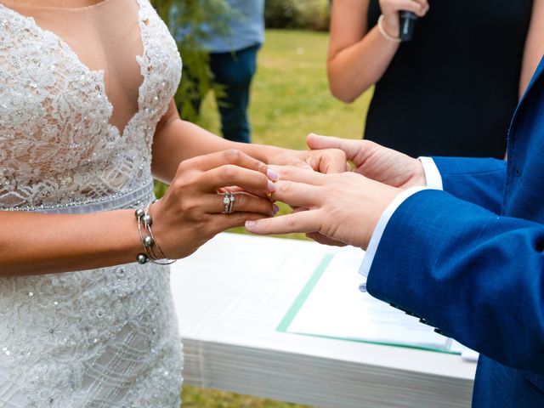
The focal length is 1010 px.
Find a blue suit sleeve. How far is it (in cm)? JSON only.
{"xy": [474, 180], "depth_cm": 132.1}
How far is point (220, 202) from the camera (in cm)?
115.1
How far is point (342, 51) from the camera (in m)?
1.83
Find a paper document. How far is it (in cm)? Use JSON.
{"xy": [356, 310], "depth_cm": 150.8}
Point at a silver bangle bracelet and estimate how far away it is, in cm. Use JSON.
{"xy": [149, 240], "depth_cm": 117.7}
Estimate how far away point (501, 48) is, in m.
1.69
